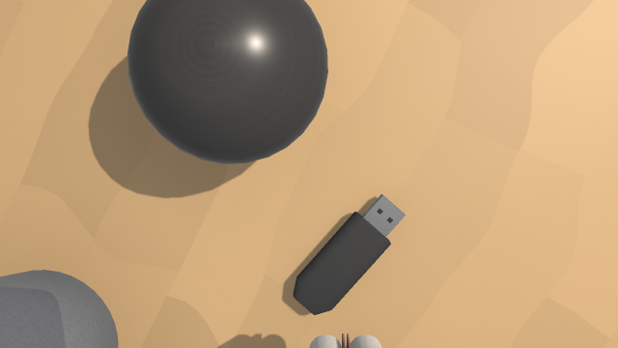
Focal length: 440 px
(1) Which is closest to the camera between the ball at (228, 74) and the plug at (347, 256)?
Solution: the ball
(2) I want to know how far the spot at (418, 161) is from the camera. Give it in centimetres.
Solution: 17.8cm
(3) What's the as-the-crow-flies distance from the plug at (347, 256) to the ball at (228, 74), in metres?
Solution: 0.088m
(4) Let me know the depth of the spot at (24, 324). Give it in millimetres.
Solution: 134mm
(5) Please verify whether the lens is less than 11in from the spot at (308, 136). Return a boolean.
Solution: true
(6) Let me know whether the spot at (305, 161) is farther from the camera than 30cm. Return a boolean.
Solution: false
